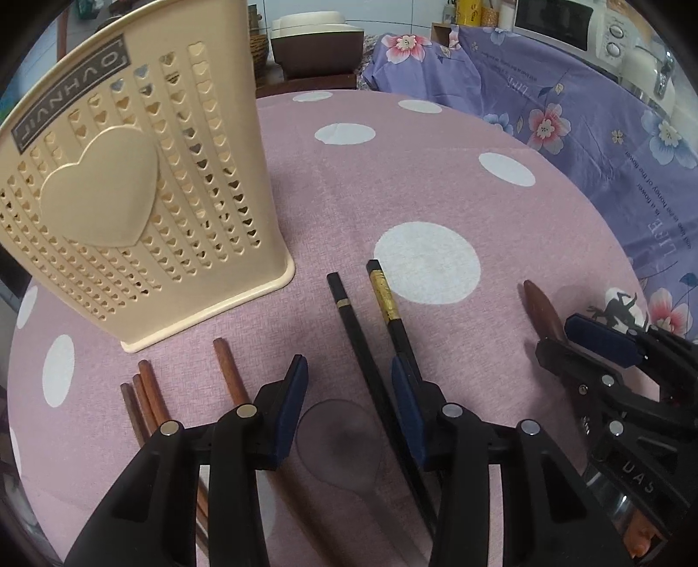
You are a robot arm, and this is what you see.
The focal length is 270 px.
What is the depth separation between the spot at pixel <518, 359> and the spot at pixel <381, 130>, the farther of the two?
A. 0.243 metres B. 0.149 metres
=> B
Is the spot at pixel <541, 358> at a shallower depth than the spot at pixel <494, 117>?
A. Yes B. No
=> A
Now find how far the spot at pixel <494, 117> is from the spot at pixel <518, 359>.
A. 0.597 metres B. 1.262 metres C. 0.868 metres
=> C
